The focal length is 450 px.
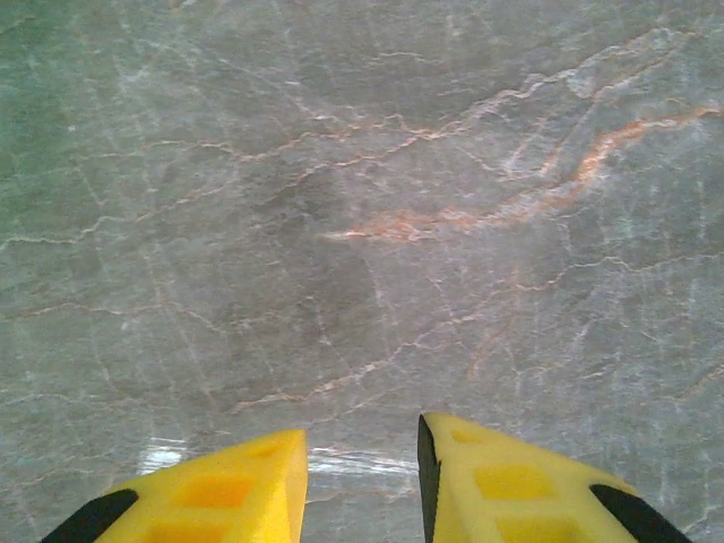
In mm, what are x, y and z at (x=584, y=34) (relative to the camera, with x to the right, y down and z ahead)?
(77, -81, 150)

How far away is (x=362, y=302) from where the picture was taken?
0.508 ft

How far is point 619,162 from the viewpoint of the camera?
0.160 meters

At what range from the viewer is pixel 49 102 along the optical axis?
129mm

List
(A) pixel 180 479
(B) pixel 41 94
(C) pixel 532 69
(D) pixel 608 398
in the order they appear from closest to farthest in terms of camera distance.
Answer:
(A) pixel 180 479, (B) pixel 41 94, (C) pixel 532 69, (D) pixel 608 398

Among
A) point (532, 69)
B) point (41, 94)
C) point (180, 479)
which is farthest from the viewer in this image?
point (532, 69)

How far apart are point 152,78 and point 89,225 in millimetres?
49

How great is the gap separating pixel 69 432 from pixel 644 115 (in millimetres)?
228

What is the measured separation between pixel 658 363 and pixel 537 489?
14.6 centimetres

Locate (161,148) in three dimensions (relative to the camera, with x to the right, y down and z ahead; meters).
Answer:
(-0.060, -0.038, 0.136)

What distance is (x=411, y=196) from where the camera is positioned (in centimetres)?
15.1

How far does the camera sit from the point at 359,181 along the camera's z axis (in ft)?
0.483

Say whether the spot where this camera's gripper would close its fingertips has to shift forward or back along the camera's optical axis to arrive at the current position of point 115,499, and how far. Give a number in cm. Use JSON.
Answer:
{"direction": "back", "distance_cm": 3.1}

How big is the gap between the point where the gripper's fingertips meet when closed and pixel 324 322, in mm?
64

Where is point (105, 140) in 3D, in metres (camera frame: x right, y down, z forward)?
(-0.076, -0.040, 0.134)

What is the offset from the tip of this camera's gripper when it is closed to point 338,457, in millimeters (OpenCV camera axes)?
(-8, 34, 71)

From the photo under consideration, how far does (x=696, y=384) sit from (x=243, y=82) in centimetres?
21.0

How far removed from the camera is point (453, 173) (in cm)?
15.2

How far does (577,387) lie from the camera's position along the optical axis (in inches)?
6.86

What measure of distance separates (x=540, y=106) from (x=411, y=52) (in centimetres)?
4.9

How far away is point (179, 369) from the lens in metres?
0.149

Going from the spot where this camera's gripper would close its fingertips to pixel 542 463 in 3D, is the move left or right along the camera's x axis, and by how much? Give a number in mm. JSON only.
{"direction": "right", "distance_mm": 28}

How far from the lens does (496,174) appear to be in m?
0.154

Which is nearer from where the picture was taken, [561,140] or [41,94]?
[41,94]

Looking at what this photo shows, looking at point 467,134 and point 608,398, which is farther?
point 608,398

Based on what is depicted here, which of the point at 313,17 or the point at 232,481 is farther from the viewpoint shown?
the point at 313,17

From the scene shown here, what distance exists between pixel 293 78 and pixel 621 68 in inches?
4.49
